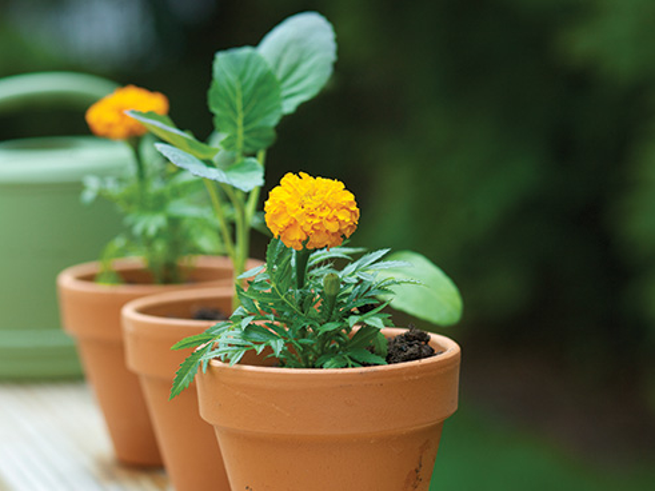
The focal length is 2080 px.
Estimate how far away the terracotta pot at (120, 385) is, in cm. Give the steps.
Opposite edges: (138, 258), (138, 468)
True size ≈ 10.4 cm
Apparent size = 468 - 258 = 210 px
Depth = focal length * true size / apparent size = 2080 * 10.4 / 210 = 103.0 cm
